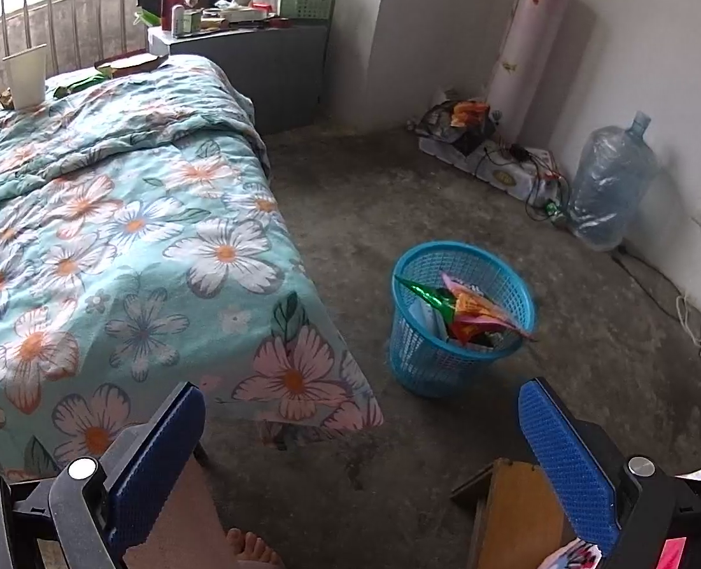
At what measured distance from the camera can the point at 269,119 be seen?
1.24 m

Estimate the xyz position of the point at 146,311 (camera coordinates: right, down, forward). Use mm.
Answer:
(-104, 14, 180)

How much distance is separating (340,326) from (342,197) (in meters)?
0.45

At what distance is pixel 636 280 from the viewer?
1095mm

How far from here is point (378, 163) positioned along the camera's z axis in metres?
1.27

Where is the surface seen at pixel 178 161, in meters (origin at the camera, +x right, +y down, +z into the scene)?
(-0.137, -0.096, 0.277)

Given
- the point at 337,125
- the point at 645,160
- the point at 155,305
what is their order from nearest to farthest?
the point at 155,305
the point at 645,160
the point at 337,125

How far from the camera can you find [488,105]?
120.3cm

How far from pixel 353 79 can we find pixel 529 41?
659mm

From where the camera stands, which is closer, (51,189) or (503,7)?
(51,189)

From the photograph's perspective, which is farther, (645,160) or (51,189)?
(645,160)

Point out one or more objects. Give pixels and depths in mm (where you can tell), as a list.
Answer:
- blue mesh trash basket (455, 316)
- bedside table (251, 64): 1056 mm

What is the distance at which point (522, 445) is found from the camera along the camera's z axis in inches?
26.53

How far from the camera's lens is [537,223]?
1195mm

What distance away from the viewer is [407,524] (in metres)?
0.55

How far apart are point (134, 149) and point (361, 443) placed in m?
0.57

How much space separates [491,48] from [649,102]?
70.9 cm

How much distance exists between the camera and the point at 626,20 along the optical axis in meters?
0.88
